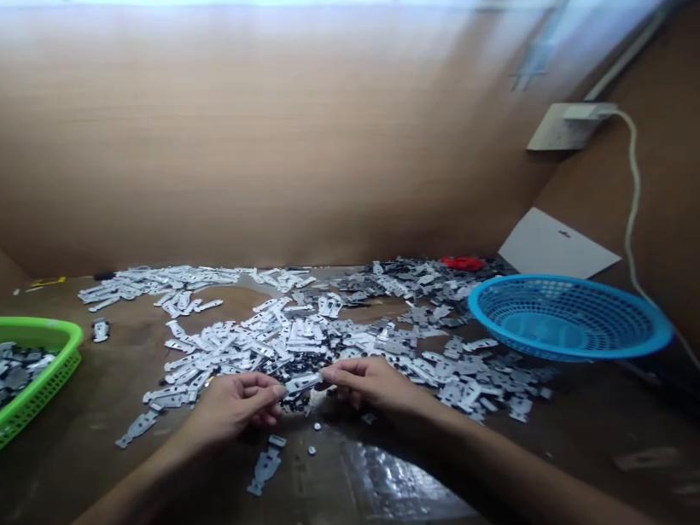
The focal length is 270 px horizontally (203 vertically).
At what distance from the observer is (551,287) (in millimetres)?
584

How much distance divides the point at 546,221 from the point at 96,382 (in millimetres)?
931

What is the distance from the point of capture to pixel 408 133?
0.569 metres

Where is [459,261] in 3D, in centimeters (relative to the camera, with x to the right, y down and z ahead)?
(25.9, 0.0, 72.8)

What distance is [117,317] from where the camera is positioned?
0.454m

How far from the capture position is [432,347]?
0.490 meters

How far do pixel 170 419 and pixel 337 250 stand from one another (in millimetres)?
538

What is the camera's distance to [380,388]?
29.9 cm

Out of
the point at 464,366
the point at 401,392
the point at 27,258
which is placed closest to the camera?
the point at 401,392

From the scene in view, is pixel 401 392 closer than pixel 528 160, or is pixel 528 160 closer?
pixel 401 392

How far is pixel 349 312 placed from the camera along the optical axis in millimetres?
540

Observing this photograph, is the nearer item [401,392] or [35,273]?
[401,392]

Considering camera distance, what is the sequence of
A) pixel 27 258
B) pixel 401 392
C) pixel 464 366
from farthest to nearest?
pixel 27 258 → pixel 464 366 → pixel 401 392

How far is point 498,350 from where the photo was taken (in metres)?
0.498

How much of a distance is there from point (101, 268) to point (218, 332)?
41.4 cm

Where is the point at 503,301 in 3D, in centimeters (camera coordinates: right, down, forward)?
(29.4, 10.3, 59.5)

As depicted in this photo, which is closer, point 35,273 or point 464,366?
point 464,366

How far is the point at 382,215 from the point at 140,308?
1.994 ft

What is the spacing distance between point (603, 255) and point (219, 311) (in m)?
0.723

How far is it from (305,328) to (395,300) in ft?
0.706

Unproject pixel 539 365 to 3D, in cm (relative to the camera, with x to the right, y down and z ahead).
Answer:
(29.4, 22.0, 48.4)

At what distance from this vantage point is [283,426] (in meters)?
0.322

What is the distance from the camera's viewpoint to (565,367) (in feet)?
1.600
